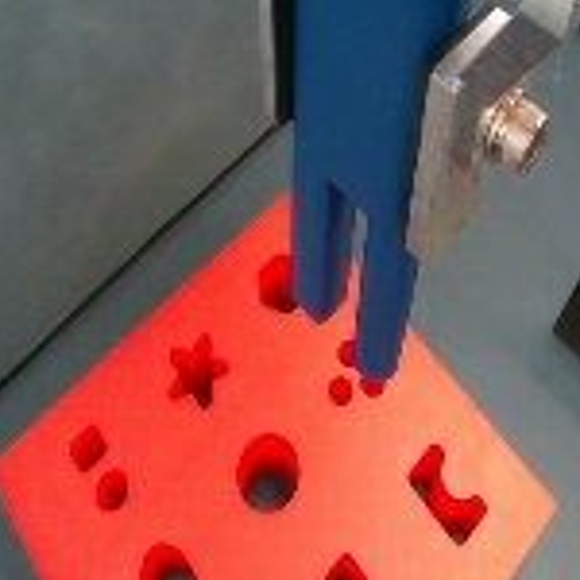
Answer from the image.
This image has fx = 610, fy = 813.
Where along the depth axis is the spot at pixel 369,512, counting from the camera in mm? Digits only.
337
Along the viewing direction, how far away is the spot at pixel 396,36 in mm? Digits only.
118
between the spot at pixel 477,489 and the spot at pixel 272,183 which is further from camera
spot at pixel 272,183
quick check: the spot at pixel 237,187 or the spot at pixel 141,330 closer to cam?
spot at pixel 141,330
